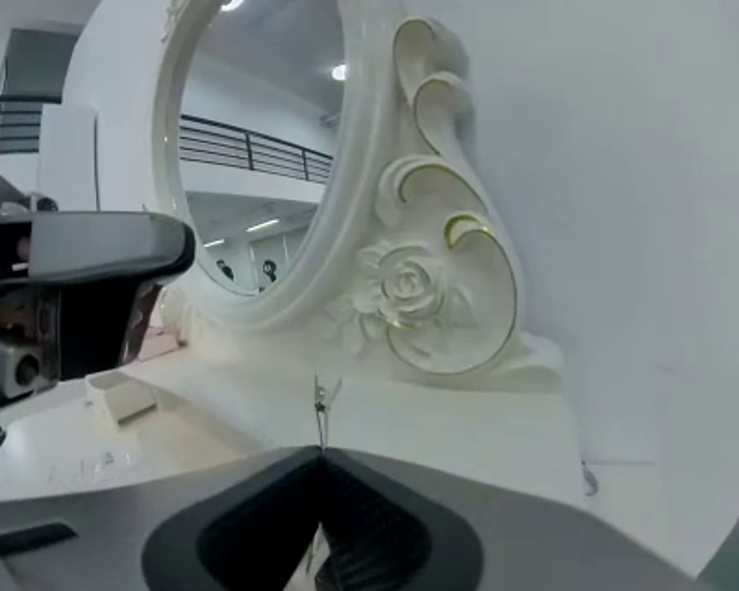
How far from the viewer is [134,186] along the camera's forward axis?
2.003 ft

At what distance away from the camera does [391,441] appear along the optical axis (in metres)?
0.197

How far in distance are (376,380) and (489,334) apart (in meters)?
0.124

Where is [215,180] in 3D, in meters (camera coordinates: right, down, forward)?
(-2.133, -1.661, 3.444)

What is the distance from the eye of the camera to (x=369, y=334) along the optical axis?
27.0cm

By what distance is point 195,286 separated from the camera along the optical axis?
42.1cm

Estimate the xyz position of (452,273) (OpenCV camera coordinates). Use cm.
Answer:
(6.5, -1.7, 21.8)

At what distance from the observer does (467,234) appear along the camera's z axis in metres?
0.208

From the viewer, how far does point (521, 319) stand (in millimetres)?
200

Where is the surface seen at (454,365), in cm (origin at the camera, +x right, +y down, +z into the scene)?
(7.5, 6.1, 23.9)

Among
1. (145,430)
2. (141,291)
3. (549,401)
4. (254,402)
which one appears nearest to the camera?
(141,291)

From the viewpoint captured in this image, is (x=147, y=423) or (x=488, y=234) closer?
(x=488, y=234)

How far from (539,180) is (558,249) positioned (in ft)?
0.184

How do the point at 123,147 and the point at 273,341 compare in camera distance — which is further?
the point at 123,147

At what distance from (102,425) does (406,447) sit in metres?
0.511

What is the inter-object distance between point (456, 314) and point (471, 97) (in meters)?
0.187

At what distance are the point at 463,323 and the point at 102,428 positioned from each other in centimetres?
55.7

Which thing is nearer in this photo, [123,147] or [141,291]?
[141,291]

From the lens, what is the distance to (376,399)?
25.3 centimetres

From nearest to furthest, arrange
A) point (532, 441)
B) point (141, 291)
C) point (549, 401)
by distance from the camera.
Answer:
point (141, 291) → point (532, 441) → point (549, 401)

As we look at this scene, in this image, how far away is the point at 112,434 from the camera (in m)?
0.300

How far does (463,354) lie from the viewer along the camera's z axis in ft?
0.767

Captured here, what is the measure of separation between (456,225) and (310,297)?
15.9 centimetres
